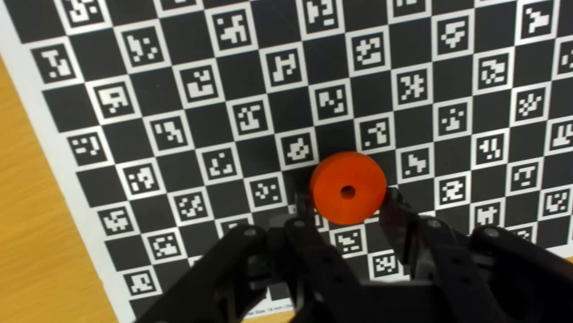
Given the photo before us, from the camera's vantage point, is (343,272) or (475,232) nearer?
(343,272)

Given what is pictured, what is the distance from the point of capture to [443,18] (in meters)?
0.150

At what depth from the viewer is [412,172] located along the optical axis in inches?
6.86

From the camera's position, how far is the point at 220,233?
17.8 cm

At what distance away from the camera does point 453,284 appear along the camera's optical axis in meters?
0.086

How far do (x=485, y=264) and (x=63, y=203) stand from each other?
20.4 cm

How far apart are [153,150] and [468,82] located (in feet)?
0.517

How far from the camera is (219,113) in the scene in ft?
0.516

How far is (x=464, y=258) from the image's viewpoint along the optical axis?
3.86 inches

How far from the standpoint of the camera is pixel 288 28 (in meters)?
0.147

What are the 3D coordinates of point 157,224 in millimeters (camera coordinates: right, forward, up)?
(-69, 174, -32)

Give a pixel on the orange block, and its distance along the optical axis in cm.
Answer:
[356,173], 15.5 cm

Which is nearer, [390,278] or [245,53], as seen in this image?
[245,53]

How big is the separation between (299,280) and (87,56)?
5.17 inches

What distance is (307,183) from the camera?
172 millimetres

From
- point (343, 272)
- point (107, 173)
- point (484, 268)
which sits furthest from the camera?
point (107, 173)

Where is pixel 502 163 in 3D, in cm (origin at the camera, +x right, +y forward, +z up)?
(11.5, 17.6, 0.0)

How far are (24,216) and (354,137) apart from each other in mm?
184
